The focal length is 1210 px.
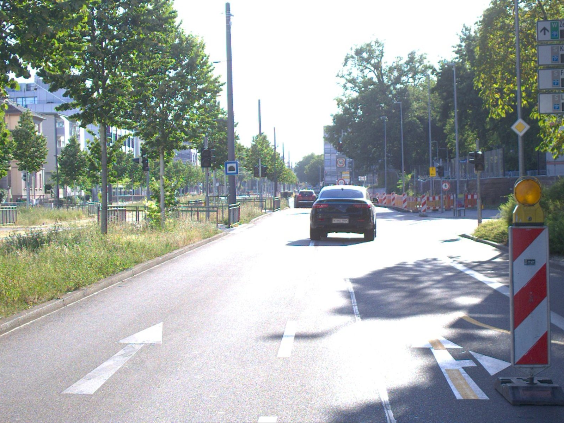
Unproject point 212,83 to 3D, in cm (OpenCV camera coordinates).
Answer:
(-210, -382, 3609)

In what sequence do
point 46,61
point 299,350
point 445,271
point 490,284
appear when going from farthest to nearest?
1. point 445,271
2. point 490,284
3. point 46,61
4. point 299,350

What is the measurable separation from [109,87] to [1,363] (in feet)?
54.2

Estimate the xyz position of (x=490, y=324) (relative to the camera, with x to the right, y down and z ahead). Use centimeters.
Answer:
(246, 132, 1424)

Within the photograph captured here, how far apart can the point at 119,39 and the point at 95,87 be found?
202 cm

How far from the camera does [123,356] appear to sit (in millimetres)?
11268

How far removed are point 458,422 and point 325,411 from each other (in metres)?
0.94

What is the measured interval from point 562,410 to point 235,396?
2.41m

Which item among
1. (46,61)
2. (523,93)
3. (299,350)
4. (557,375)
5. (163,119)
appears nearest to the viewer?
(557,375)

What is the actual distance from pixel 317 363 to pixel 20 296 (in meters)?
5.47

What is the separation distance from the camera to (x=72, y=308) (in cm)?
1560

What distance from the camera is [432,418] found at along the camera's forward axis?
27.9 feet

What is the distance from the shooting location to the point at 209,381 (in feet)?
32.4

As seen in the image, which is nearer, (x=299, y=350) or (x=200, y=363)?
(x=200, y=363)

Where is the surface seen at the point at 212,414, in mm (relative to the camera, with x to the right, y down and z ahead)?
(-485, 1407, 8435)

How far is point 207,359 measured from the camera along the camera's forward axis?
11.2 metres

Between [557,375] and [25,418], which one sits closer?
[25,418]

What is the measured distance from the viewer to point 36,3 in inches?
691

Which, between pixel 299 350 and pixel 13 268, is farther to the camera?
pixel 13 268

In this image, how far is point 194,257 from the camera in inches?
1085

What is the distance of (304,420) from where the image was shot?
8169 mm

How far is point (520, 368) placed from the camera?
1078 cm

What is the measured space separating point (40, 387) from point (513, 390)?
368 centimetres
